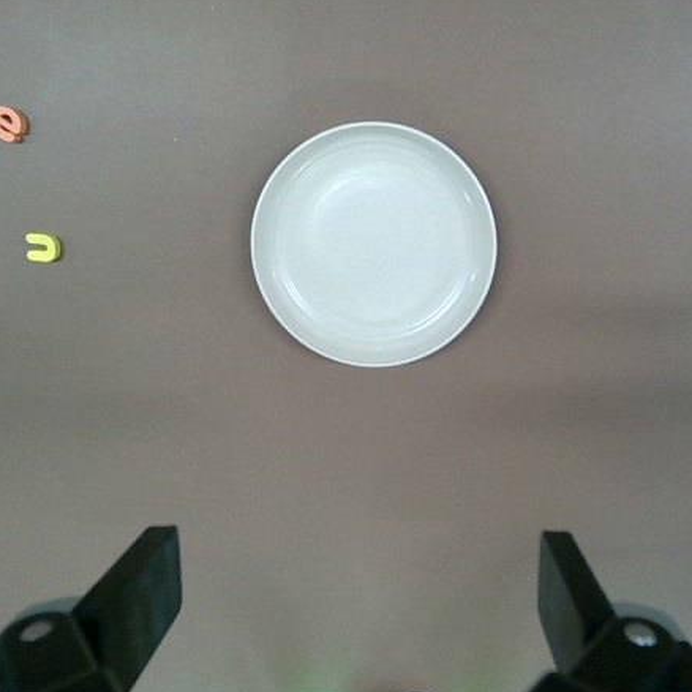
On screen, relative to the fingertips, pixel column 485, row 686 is lower.
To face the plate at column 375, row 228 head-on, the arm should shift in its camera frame up.
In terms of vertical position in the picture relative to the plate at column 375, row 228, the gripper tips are further down.
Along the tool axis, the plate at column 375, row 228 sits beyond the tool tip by 0.357 m.
